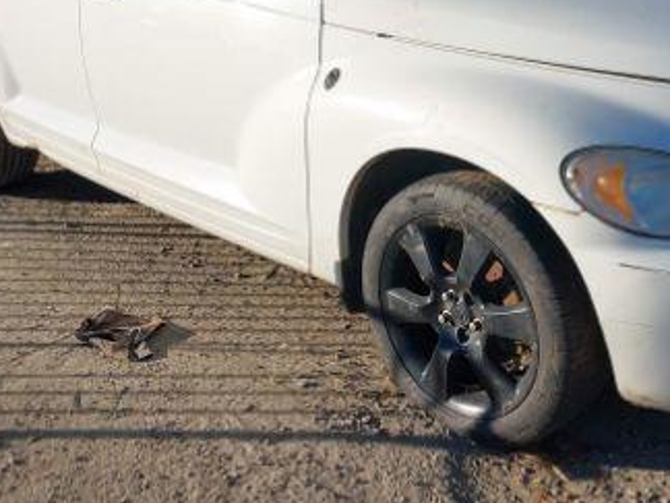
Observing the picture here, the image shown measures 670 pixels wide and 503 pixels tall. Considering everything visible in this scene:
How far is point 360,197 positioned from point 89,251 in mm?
1744

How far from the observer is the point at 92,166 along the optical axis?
462 centimetres

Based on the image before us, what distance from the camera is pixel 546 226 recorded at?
303 cm

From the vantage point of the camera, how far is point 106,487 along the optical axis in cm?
328

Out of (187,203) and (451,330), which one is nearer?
(451,330)

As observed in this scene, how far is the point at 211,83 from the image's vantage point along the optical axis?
3901 mm

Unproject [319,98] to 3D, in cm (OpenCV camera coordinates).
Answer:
(-5, -46, 351)

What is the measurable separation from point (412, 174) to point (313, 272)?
0.53 meters

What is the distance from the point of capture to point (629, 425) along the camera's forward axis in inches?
137

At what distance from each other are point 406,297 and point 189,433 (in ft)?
2.44

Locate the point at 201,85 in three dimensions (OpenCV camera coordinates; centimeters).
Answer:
(-44, -55, 395)

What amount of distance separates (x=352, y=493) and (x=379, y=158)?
925mm

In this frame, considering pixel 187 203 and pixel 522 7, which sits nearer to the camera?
pixel 522 7

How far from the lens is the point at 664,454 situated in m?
3.33

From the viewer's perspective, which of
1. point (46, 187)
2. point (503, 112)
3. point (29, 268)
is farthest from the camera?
point (46, 187)

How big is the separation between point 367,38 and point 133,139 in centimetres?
126

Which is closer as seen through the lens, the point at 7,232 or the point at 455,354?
the point at 455,354

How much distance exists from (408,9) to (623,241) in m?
0.98

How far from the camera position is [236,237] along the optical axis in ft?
13.3

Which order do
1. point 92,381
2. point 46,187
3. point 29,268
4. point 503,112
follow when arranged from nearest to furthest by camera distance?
1. point 503,112
2. point 92,381
3. point 29,268
4. point 46,187

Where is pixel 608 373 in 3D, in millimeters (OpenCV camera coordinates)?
(736, 329, 3147)

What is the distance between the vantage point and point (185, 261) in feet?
15.7

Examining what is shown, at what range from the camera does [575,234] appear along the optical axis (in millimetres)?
2904
